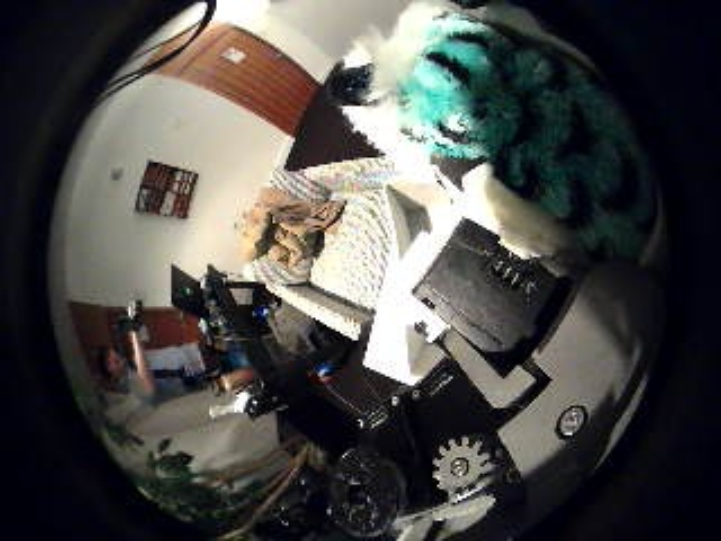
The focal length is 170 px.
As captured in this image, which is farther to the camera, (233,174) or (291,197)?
(233,174)

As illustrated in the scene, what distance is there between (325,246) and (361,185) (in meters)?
0.393

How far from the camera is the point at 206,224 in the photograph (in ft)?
5.146

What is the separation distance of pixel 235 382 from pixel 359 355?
2.727 feet

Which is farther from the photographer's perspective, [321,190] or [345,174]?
[321,190]

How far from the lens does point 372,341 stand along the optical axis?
0.429 m

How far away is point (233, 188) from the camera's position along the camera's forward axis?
5.597 ft

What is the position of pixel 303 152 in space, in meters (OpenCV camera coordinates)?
(-0.733, -1.535, 1.950)

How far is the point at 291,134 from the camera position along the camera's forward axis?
6.824 feet

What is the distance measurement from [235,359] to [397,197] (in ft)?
3.338

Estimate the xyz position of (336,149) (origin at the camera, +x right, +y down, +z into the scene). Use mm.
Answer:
(-229, -1281, 1632)

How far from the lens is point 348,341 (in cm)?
108.4

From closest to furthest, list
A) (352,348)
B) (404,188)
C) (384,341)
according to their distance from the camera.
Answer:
(404,188)
(384,341)
(352,348)

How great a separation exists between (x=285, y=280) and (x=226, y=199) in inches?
67.24

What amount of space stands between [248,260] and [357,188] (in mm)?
669

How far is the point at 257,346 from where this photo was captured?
699mm

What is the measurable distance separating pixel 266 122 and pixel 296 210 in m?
2.112

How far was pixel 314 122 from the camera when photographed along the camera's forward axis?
6.328 ft

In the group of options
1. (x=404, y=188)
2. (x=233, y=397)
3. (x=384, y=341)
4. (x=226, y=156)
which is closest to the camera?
(x=404, y=188)

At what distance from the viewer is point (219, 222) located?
169.9 centimetres

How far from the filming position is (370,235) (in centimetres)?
81.9

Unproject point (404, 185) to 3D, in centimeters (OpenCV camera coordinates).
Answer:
(8.4, -14.5, 28.3)

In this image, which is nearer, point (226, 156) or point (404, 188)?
point (404, 188)
